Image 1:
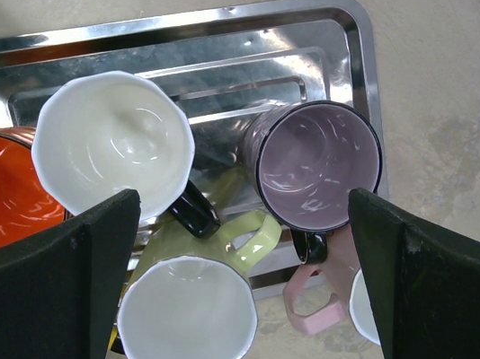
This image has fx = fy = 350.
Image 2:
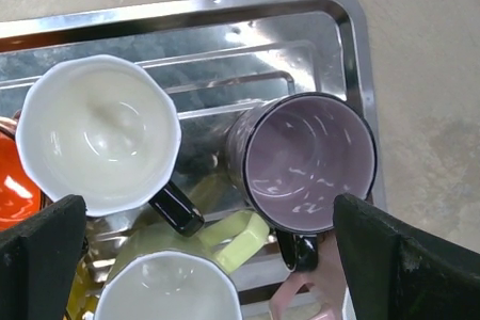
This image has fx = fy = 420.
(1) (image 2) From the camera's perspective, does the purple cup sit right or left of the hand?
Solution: Right
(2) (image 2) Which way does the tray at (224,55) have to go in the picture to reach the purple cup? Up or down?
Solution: Down
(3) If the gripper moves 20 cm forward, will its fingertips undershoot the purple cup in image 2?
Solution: No
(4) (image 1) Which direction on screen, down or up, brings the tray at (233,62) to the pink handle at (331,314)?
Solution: Down
